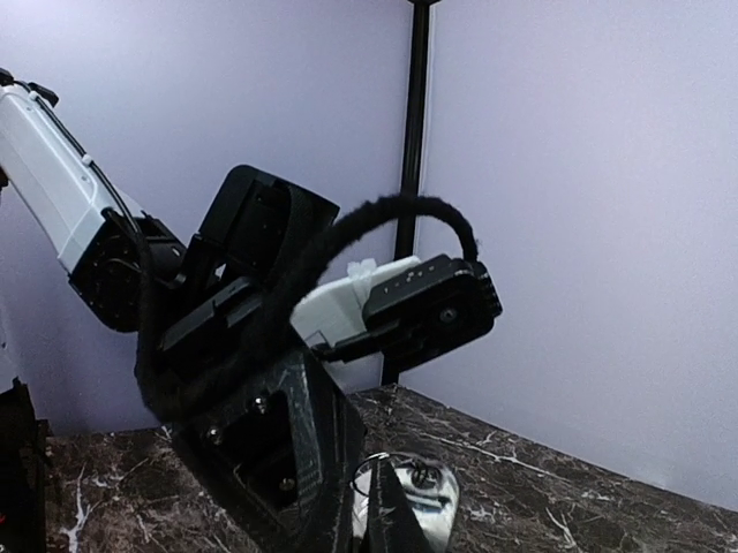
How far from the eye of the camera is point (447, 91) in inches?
31.86

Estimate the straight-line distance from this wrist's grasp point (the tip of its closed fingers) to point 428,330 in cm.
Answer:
7.3

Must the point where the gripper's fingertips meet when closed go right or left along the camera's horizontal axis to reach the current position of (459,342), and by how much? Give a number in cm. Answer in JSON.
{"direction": "right", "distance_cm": 4.2}

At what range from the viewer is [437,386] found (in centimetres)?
82.6

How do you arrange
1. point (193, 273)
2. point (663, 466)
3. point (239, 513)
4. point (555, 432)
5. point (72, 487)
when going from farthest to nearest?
point (555, 432) > point (663, 466) > point (72, 487) > point (193, 273) > point (239, 513)

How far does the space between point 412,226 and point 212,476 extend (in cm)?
81.3

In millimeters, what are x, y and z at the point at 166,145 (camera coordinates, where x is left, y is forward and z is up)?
(299, 546, 206)

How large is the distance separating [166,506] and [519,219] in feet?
2.339

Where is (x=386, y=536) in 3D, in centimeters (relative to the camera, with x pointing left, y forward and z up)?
(-0.5, 6.2, -4.8)

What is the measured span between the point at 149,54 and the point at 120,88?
0.239 ft

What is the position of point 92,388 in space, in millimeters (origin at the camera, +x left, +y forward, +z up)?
(415, 508, -175)

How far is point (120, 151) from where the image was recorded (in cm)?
50.0

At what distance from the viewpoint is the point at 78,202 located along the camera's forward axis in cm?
20.2

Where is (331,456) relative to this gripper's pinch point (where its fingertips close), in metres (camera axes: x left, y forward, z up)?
(0.009, 0.023, -0.005)

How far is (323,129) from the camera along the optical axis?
731 millimetres

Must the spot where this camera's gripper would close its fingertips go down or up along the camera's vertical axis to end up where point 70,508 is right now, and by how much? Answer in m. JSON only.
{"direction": "down", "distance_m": 0.205}

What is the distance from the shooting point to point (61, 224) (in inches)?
7.93

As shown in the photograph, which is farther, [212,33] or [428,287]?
[212,33]

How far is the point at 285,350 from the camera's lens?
0.142m

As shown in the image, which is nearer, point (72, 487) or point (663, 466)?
point (72, 487)

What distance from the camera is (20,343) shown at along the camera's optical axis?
430 millimetres

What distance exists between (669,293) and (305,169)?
66.4cm

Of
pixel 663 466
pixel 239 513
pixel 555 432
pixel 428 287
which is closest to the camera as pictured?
pixel 239 513

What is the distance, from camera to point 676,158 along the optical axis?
1.494 ft

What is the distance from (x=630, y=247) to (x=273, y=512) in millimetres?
632

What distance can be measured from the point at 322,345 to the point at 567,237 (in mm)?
585

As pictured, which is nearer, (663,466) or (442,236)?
(663,466)
